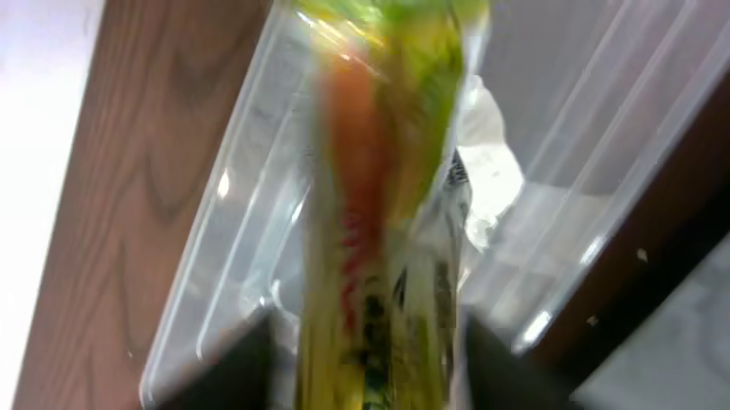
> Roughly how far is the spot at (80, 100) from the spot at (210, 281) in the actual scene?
About 16.4 cm.
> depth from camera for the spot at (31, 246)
About 29.6 cm.
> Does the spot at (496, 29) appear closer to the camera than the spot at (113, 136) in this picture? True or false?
True.
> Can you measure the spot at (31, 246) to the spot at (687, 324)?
About 46.3 cm.
